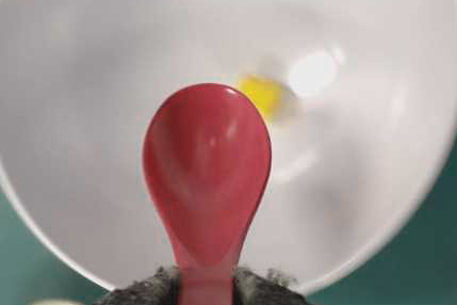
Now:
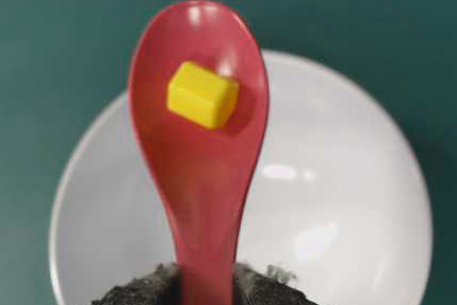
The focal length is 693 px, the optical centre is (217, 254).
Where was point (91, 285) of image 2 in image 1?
[44, 99]
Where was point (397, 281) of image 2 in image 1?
[441, 77]
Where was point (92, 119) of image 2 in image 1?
out of view
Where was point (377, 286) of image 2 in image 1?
[415, 82]
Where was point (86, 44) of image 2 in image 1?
out of view
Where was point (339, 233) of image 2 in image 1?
[368, 5]
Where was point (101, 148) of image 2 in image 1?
out of view
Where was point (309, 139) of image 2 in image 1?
out of view
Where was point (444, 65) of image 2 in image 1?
out of view
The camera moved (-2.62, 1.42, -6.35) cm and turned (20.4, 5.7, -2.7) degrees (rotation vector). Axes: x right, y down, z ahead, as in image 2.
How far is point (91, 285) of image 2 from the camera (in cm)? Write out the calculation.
Match in image 1: (44, 99)
Lens distortion: small
Corrected for the turn = (44, 99) rotated by (-20.4, -5.7, 2.7) degrees = (-26, 338)
Parallax in x = -26 - 91 = -117 px
Pixels from centre = -26 - 217 = -243 px
Depth = (focal length · move right - pixels from centre · move ahead) / parallax = (693 · (-2.62) - (-243) · (-6.35)) / (-117) = (-1815.66 - 1543.05) / (-117) = -3358.71 / (-117) = 28.7 cm
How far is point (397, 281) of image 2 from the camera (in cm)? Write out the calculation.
Match in image 1: (441, 77)
Lens distortion: small
Corrected for the turn = (441, 77) rotated by (-20.4, -5.7, 2.7) degrees = (364, 338)
Parallax in y = 338 - 281 = 57 px
Pixels from centre = 338 - 254 = 84 px
Depth = (focal length · move down - pixels from centre · move ahead) / parallax = (693 · 1.42 - 84 · (-6.35)) / 57 = (984.06 - (-533.4)) / 57 = 1517.46 / 57 = 26.6 cm
